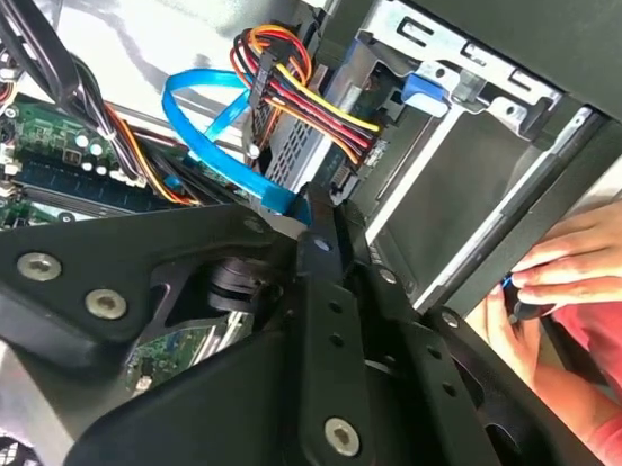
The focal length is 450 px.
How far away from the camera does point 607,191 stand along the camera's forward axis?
0.443 meters

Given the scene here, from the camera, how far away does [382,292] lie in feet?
0.384

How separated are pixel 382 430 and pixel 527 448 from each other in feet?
0.121

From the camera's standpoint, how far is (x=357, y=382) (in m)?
0.074

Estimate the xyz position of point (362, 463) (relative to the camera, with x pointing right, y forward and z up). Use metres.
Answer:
(0.007, 0.060, -0.031)

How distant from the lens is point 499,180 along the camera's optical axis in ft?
0.723

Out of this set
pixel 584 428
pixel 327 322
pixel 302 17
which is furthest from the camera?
pixel 584 428

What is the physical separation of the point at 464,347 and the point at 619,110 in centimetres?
11.9

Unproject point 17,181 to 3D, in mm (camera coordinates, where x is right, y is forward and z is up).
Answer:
(-187, 276, 33)

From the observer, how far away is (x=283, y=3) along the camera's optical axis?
0.282 m

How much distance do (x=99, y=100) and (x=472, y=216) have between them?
20.0 centimetres

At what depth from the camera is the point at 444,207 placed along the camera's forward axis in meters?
0.257

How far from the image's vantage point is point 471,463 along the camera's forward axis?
0.068m

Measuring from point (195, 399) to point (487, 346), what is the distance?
0.079 metres

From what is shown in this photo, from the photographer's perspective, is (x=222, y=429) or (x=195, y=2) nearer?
(x=222, y=429)

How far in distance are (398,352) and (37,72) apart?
0.190 m

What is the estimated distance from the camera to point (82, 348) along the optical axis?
0.062 meters

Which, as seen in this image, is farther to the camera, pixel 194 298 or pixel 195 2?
pixel 195 2

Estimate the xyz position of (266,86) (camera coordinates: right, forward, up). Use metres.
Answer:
(-0.016, 0.162, 0.053)

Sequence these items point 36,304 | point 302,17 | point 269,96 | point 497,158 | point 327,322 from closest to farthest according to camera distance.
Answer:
1. point 36,304
2. point 327,322
3. point 269,96
4. point 497,158
5. point 302,17

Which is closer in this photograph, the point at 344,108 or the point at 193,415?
the point at 193,415

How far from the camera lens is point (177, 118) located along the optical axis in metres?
0.158

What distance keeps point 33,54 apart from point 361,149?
0.140 metres
